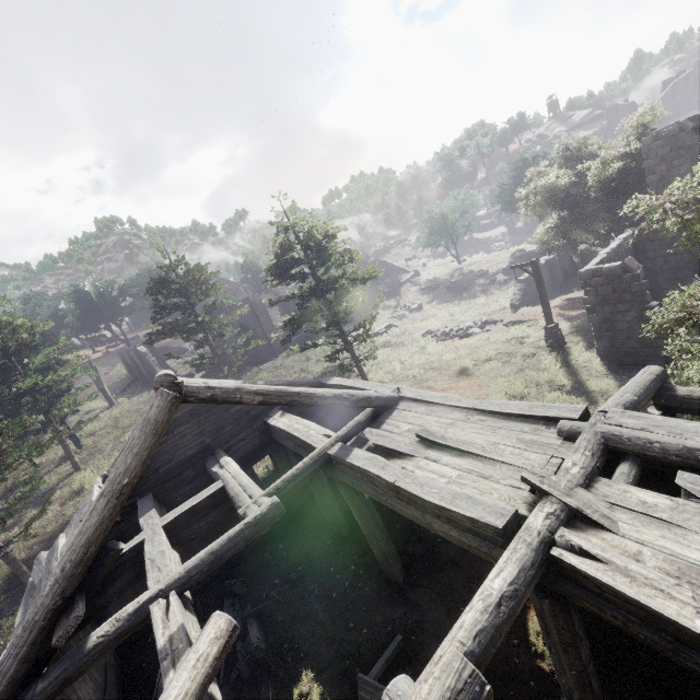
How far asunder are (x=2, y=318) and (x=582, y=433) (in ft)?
87.4

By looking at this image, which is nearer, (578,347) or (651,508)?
(651,508)

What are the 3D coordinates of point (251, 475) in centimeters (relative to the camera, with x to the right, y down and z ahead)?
(-331, 418, 1170)

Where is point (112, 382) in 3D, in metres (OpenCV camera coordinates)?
(-30.22, 4.10, 44.47)

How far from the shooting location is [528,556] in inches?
159

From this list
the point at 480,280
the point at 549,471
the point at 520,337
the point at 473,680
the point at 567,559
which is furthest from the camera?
the point at 480,280

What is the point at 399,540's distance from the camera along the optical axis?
10.6m

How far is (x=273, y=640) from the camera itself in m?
8.91

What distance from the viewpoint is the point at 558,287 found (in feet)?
105

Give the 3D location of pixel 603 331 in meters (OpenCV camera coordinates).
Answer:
(11.09, -0.79, 15.34)

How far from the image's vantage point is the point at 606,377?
1454 centimetres

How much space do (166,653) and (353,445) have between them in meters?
4.58

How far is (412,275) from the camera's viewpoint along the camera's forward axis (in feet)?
166

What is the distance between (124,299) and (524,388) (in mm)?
70076

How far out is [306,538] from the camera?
1144 cm

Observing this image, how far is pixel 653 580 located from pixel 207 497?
8203 millimetres

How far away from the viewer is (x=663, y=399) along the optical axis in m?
6.65

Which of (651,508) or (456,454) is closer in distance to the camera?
(651,508)

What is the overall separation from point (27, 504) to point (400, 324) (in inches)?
1208

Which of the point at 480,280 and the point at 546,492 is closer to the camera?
the point at 546,492

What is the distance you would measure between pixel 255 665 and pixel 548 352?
17.9 m

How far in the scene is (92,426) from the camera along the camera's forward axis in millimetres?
27938

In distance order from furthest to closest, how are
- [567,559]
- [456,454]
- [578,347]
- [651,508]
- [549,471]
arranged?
1. [578,347]
2. [456,454]
3. [549,471]
4. [651,508]
5. [567,559]
